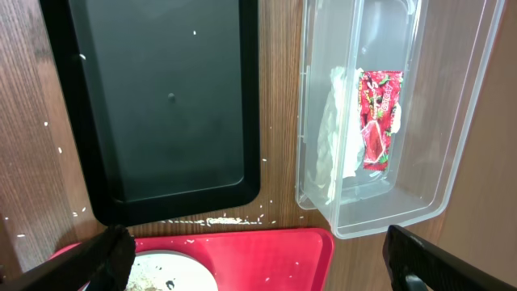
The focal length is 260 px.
gripper centering move for the black tray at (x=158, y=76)	110 millimeters left, 15 millimeters up
lateral move to align with the red wrapper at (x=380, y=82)	155 millimeters right
forward reach from fingertips to the red wrapper	267 millimeters
